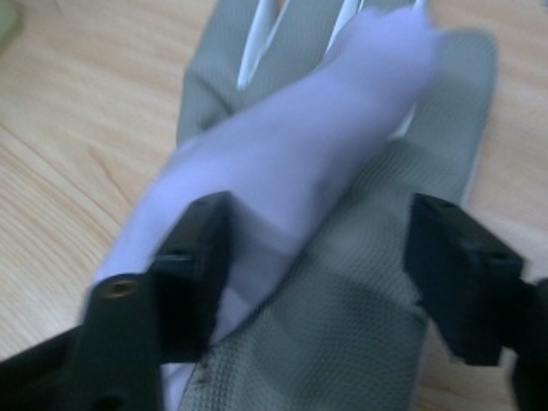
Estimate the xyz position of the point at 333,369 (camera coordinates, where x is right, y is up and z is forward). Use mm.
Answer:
(16, -43, 98)

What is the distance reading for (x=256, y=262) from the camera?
0.097 metres

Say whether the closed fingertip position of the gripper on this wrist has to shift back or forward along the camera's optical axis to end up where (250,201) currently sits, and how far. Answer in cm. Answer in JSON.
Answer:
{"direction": "back", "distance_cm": 1.8}

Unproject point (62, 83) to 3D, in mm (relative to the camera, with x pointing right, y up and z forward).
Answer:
(-102, 59, 180)

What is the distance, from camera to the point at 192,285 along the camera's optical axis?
6.9 cm

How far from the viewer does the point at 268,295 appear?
0.099m

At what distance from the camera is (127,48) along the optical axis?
0.593 ft

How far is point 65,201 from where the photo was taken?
0.524ft

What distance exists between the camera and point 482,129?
0.135 m

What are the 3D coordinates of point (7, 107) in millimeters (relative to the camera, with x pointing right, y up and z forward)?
(-128, 47, 180)

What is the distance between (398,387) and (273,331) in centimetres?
3.4

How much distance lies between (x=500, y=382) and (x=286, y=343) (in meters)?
0.075

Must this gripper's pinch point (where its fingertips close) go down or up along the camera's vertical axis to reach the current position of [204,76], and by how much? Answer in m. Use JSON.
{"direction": "up", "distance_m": 0.062}

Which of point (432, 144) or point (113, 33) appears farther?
point (113, 33)

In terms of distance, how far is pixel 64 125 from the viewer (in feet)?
0.564

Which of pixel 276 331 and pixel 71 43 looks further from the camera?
pixel 71 43

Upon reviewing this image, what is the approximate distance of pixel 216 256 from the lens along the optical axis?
8.1 cm

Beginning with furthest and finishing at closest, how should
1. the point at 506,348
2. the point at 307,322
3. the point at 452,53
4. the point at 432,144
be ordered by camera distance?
the point at 452,53 > the point at 432,144 > the point at 307,322 > the point at 506,348

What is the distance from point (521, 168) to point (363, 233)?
0.255 feet

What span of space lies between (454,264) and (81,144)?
159 mm

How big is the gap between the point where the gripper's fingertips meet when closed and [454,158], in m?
0.050

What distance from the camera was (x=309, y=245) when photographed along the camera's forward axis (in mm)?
105

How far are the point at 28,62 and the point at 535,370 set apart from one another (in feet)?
0.760

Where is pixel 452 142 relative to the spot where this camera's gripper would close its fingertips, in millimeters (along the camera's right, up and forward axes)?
(45, 28, 3)

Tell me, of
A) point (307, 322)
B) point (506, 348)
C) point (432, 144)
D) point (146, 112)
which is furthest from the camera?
point (146, 112)

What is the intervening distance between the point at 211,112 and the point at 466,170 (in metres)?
0.090

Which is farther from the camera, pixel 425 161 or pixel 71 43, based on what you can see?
pixel 71 43
